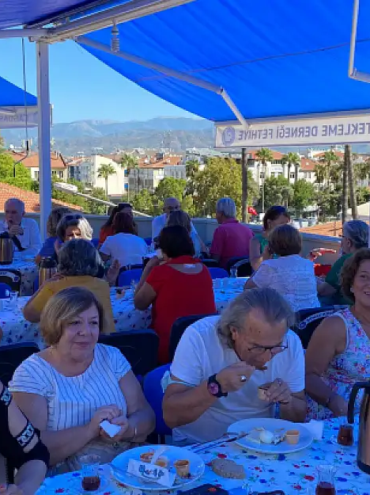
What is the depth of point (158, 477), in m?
1.85
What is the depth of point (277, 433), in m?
2.11
